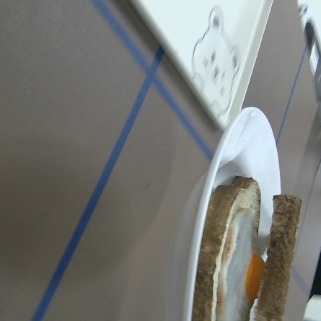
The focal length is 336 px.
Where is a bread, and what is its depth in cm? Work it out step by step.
Position in the image: (284, 274)
Edge pixels: (265, 269), (290, 273)
Size in the image = sqrt((290 - 265)^2 + (273 - 269)^2) = 25 px
Real size ≈ 1.7 cm
Depth = focal length * real size / size in the image = 336 * 1.7 / 25 = 22.8 cm
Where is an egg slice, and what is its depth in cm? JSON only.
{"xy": [230, 274], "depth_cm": 22.4}
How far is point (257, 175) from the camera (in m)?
0.283
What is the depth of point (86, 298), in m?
0.304
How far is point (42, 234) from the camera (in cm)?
25.5
